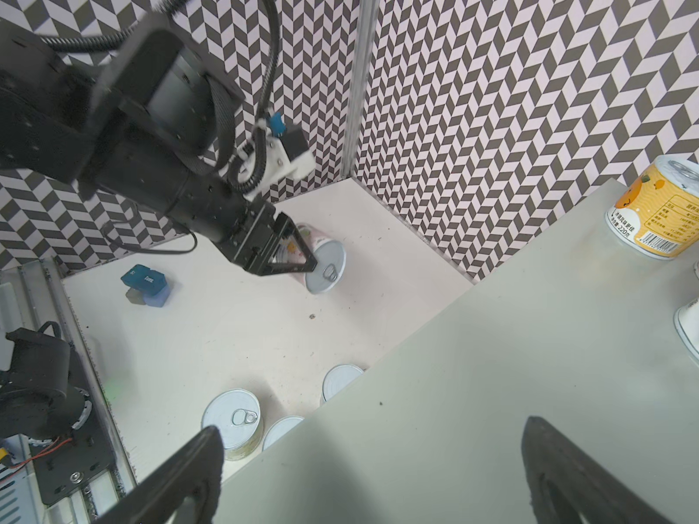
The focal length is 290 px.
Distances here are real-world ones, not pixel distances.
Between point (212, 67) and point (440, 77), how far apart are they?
0.54 metres

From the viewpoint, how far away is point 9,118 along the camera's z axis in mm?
180

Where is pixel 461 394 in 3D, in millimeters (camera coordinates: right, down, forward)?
(63, 71, 162)

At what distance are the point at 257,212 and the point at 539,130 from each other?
0.50 metres

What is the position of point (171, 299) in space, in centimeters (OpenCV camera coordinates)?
(-33.4, 6.9, 55.6)

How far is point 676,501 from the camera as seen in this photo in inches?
5.58

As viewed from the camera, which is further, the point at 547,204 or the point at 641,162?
the point at 547,204

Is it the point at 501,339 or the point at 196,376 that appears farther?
the point at 196,376

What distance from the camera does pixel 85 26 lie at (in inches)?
17.69

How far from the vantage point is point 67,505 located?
1.153ft

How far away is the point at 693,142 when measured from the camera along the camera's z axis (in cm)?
37.5

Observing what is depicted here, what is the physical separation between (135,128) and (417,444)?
27.5 cm

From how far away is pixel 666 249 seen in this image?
0.27 metres

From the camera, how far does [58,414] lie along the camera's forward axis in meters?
0.38

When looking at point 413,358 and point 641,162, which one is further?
point 641,162

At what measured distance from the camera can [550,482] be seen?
0.227ft

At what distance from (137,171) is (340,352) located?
16.02 inches
